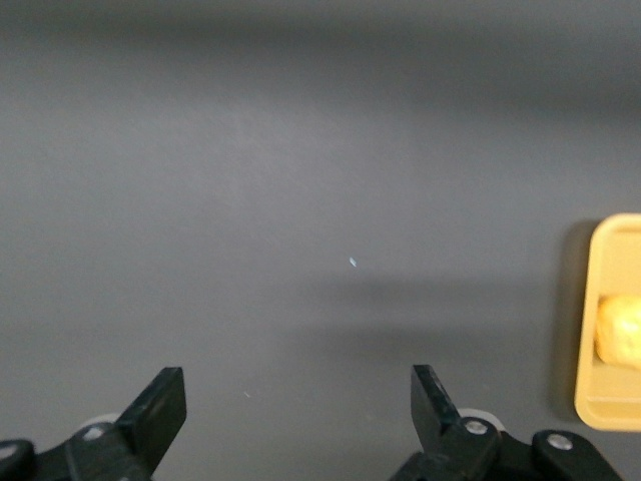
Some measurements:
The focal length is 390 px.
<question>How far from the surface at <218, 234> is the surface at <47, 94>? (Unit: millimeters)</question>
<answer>262mm.</answer>
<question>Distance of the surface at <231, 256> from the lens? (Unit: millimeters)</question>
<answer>480mm.</answer>
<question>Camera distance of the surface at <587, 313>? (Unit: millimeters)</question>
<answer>458mm.</answer>
